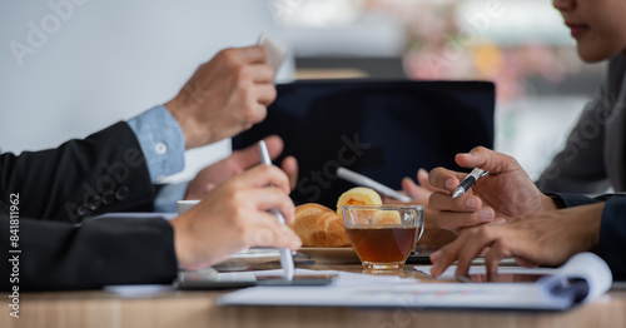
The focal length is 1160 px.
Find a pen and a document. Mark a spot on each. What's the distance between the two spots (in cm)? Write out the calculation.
Pen: pixel (281, 219), depth ≈ 96.0 cm
Document: pixel (447, 294), depth ≈ 83.9 cm
Difference across the image ≈ 13.3 cm
Depth difference = 96.0 - 83.9 = 12.1 cm
Total distance = sqrt(difference across the image^2 + depth difference^2) = sqrt(13.3^2 + 12.1^2) = 18.0 cm
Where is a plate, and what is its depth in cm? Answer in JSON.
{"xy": [331, 254], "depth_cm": 112.0}
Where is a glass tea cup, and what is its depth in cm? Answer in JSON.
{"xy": [383, 233], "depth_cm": 105.8}
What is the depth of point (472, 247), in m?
0.974
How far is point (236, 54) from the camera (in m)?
1.507
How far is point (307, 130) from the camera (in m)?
1.599
